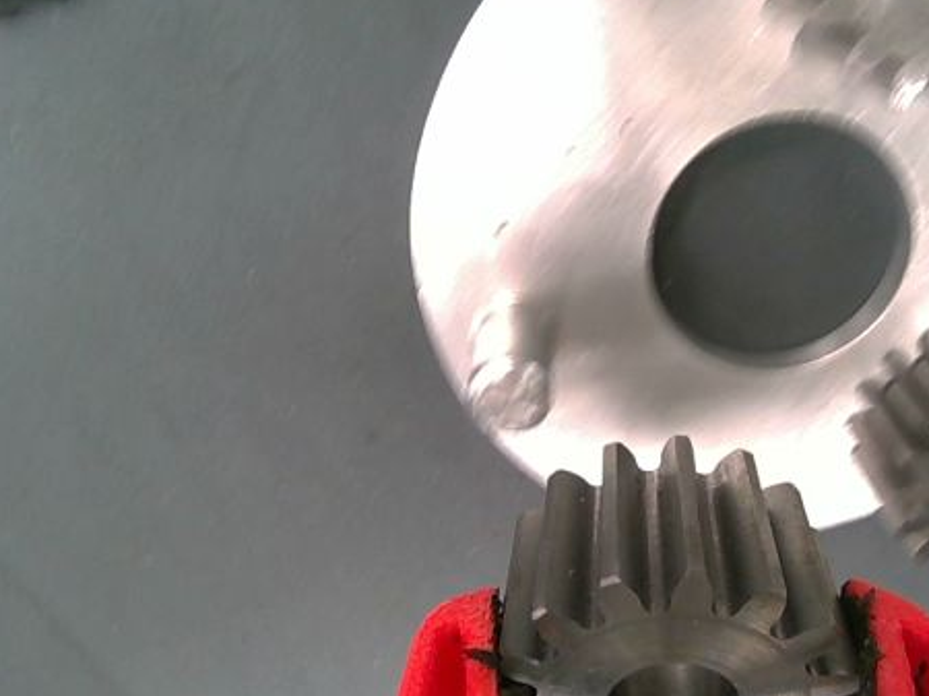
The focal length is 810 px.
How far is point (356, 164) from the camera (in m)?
0.148
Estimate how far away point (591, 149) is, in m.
0.141
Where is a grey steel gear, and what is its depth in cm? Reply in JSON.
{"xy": [676, 637], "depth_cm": 8.3}
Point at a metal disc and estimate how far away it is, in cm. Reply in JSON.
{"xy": [628, 42], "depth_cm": 13.2}
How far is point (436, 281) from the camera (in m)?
0.153
